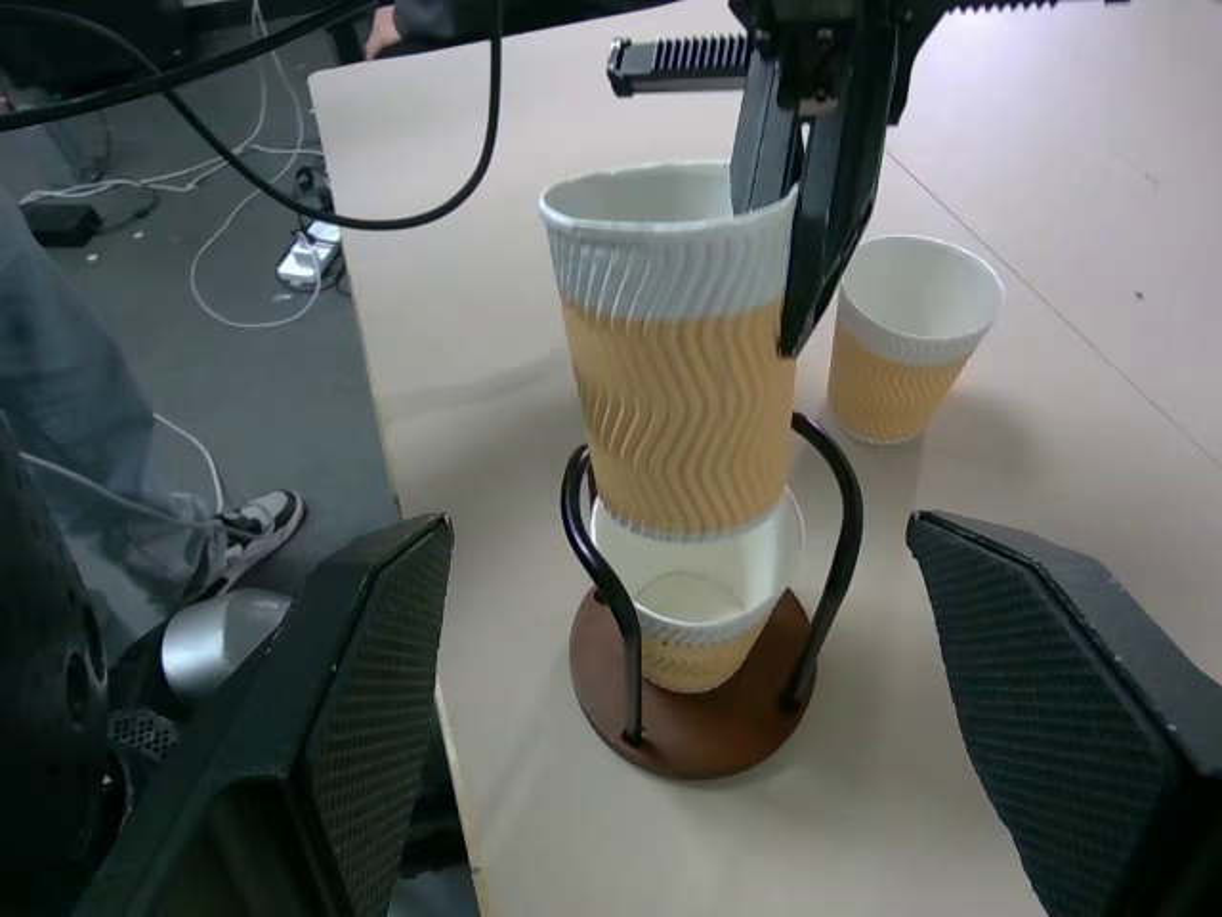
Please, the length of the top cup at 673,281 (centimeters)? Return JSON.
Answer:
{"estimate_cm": 10.5}
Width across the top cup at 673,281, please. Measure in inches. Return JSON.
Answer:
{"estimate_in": 2.0}
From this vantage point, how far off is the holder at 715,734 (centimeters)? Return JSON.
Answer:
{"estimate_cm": 30.0}
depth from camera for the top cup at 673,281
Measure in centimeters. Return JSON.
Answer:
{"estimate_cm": 16.4}
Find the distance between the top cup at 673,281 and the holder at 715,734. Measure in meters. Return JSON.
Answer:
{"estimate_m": 0.203}
